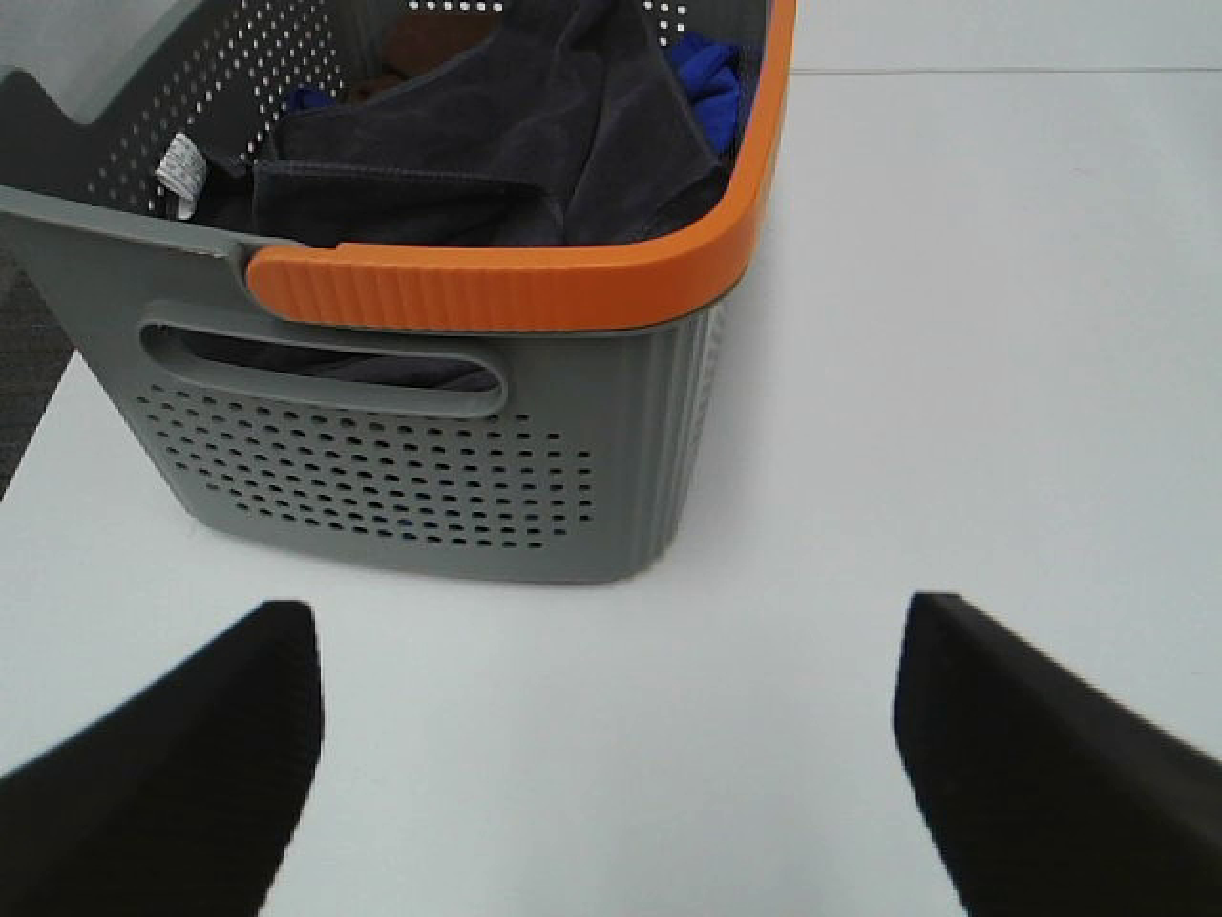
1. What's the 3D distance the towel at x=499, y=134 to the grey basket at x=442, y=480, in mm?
264 millimetres
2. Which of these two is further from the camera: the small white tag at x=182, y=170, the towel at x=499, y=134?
the towel
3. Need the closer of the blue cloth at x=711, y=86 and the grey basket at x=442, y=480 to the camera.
the grey basket
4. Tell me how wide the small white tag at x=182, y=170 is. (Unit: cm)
2.3 centimetres
